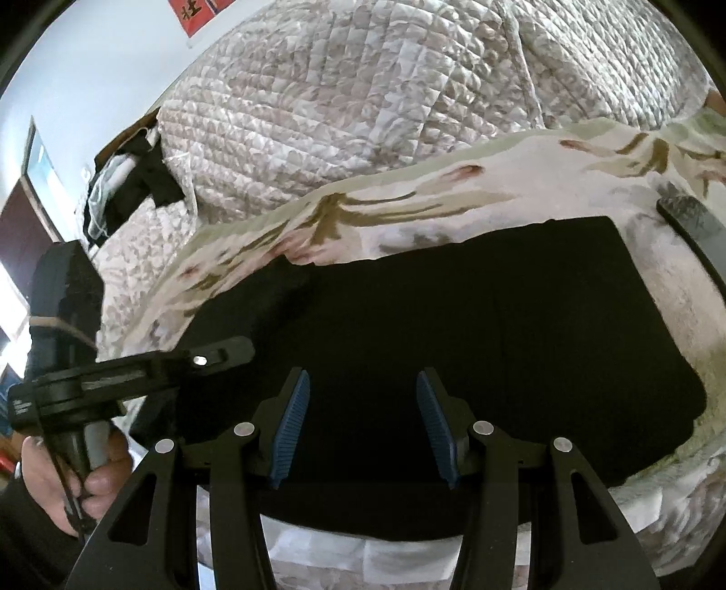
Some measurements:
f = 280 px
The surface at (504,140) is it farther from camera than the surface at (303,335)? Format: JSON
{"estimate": true}

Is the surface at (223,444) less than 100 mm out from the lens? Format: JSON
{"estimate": true}

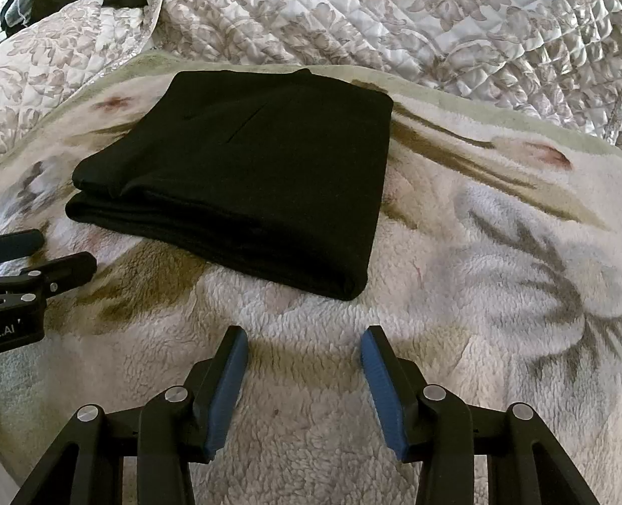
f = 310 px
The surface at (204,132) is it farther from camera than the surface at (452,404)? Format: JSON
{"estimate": true}

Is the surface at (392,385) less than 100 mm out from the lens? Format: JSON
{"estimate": true}

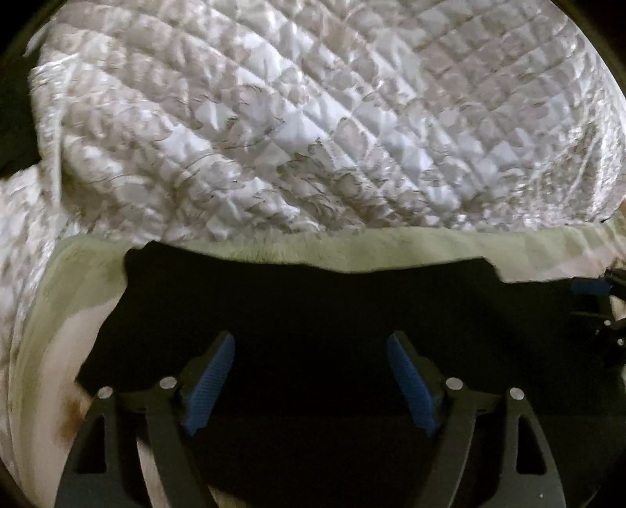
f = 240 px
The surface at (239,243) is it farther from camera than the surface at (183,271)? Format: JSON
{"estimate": true}

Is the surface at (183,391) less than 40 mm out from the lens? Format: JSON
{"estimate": false}

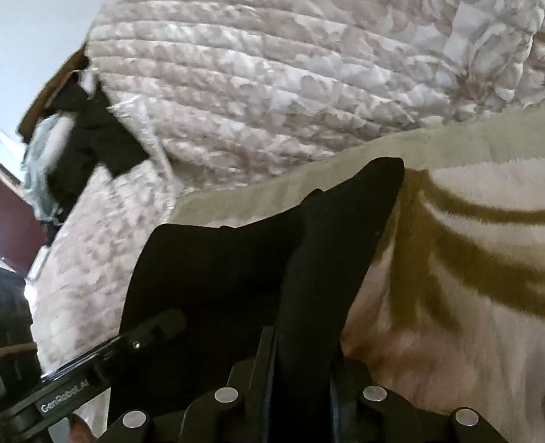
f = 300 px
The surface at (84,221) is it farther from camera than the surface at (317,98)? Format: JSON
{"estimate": true}

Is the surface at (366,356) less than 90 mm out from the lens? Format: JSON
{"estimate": false}

